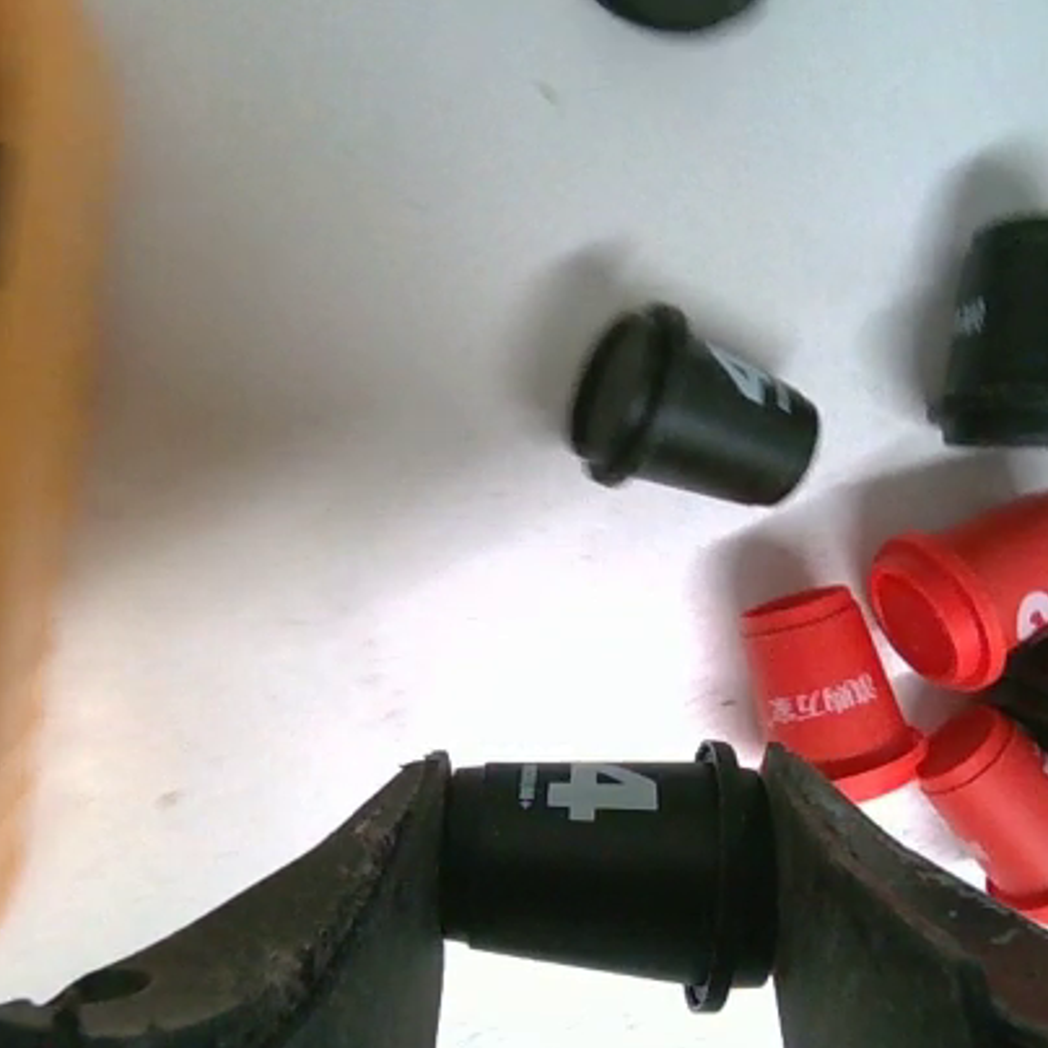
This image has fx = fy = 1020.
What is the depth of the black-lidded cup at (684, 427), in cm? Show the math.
Physical size: about 4.7 cm
Endpoints: (590, 363), (785, 496)
Size in the image = sqrt((785 - 590)^2 + (496 - 363)^2) = 236 px
Distance from the camera = focal length * physical size / size in the image = 1020 * 4.7 / 236 = 20.3 cm
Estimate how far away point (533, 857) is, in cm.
13.1
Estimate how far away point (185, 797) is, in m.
0.227
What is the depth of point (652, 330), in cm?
18.6
